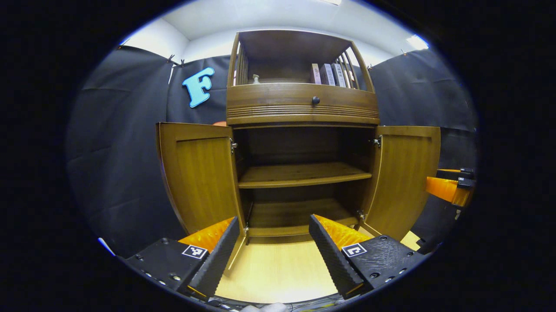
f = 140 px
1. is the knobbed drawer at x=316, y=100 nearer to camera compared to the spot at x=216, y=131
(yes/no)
No
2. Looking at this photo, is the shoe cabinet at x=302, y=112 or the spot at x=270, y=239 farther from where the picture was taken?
The spot at x=270, y=239
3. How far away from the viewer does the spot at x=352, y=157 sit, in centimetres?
63.3 cm
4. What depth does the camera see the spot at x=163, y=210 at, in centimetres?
61.0 cm
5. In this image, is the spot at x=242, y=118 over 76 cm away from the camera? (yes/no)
No
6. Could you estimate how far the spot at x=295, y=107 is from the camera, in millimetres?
392 mm
